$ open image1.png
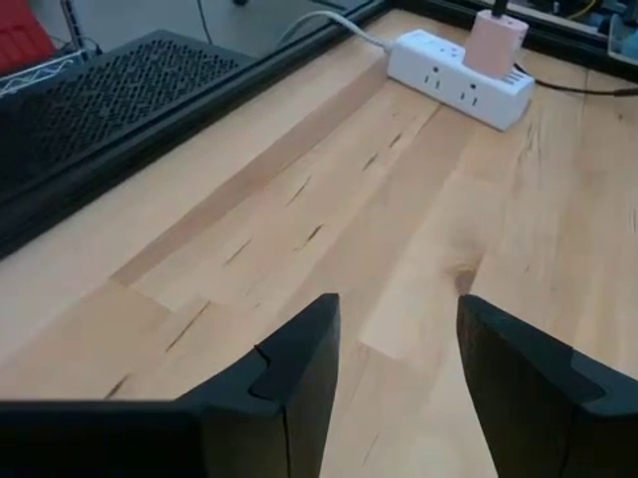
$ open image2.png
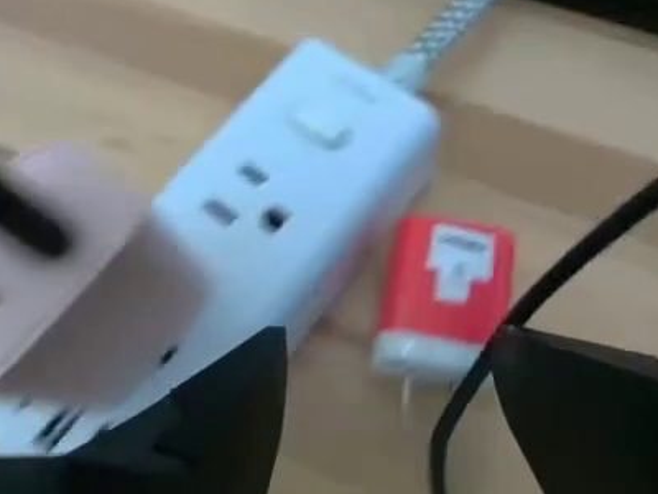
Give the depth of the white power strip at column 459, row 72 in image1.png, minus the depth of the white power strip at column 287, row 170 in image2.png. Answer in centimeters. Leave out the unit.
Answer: 25.1
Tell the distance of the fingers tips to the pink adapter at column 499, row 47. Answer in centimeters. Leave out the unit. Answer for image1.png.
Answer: 32.7
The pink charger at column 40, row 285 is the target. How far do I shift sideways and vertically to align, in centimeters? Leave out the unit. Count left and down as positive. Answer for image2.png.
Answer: [5.7, -2.2]
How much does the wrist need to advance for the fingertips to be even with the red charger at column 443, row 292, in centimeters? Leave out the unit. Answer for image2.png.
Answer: 3.7
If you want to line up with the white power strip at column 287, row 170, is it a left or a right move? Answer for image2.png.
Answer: left
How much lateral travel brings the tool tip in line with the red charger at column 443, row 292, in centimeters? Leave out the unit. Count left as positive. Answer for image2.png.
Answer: -1.8
